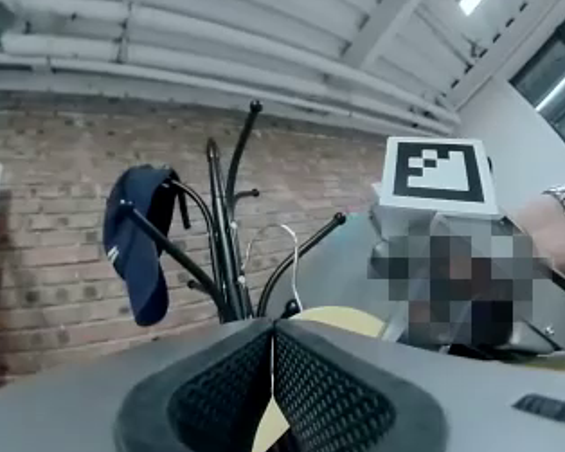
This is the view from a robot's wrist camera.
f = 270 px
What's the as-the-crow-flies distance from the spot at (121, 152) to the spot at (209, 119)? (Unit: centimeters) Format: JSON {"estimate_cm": 52.9}
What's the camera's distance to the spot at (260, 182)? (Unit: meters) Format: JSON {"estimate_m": 1.252}
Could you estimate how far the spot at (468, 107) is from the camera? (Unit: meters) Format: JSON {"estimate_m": 2.522}
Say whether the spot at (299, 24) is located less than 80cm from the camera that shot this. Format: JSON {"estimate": false}
